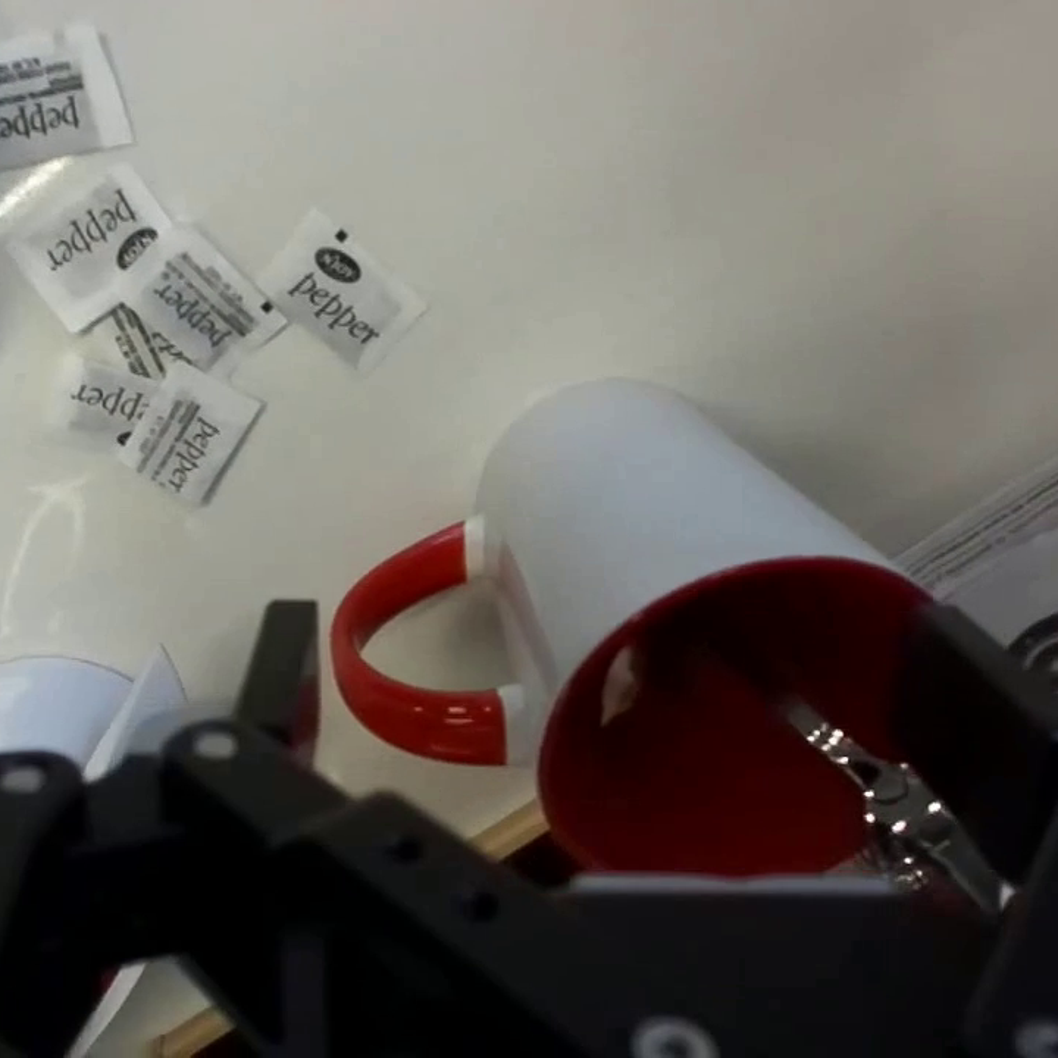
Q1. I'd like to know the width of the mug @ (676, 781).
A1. approx. 8 centimetres

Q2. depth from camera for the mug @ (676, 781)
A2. approx. 24 centimetres

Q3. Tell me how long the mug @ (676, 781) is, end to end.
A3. approx. 12 centimetres

